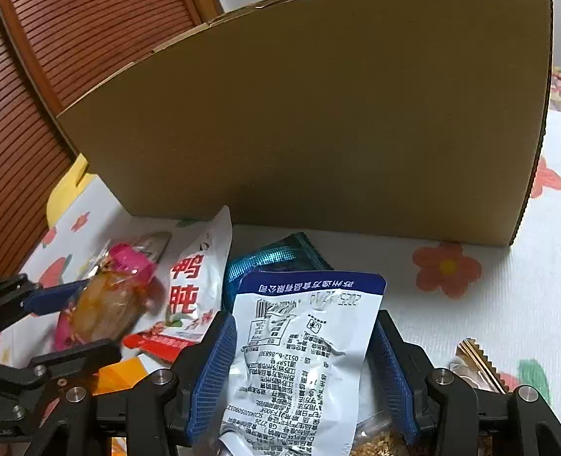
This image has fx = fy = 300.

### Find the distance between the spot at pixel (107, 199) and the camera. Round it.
32 centimetres.

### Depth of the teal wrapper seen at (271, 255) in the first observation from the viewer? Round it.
15 centimetres.

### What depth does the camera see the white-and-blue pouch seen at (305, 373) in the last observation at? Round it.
9 centimetres.

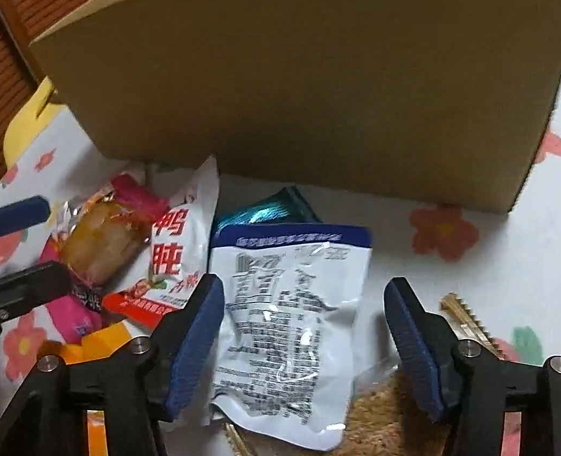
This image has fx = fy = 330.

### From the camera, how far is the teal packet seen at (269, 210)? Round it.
16 centimetres.

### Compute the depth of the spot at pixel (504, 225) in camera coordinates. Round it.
14 centimetres.

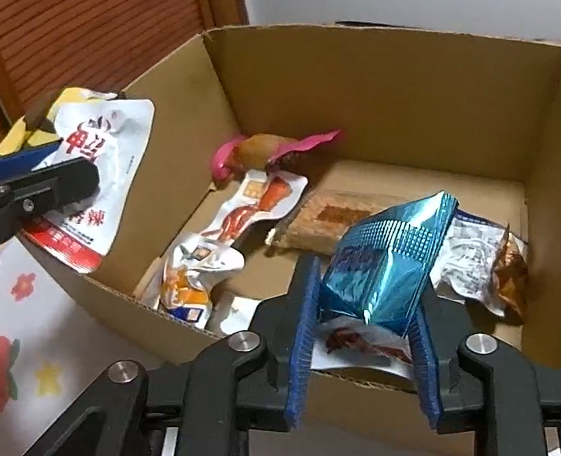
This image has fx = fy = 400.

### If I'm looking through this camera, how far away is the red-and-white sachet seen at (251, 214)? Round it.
31 centimetres.

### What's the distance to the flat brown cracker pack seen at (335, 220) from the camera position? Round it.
27 centimetres.

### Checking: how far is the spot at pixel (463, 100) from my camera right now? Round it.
26 centimetres.

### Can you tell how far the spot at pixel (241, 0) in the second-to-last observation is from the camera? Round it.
10 centimetres.

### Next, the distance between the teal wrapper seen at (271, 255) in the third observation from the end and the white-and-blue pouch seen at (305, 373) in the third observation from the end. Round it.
7 centimetres.

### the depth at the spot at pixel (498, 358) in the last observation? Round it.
7 centimetres.

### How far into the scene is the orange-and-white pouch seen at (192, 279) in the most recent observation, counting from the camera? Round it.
25 centimetres.

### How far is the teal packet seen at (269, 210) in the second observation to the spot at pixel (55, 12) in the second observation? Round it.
88 centimetres.

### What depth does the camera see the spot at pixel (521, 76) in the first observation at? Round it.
6 centimetres.

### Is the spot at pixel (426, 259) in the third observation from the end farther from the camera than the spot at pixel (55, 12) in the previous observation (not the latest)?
No.

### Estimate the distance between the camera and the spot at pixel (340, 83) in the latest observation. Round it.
30 centimetres.

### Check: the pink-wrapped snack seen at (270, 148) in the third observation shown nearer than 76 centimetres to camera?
Yes.

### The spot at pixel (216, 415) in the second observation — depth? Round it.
10 centimetres.

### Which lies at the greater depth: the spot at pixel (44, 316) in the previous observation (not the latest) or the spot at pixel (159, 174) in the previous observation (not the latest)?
The spot at pixel (159, 174) in the previous observation (not the latest).

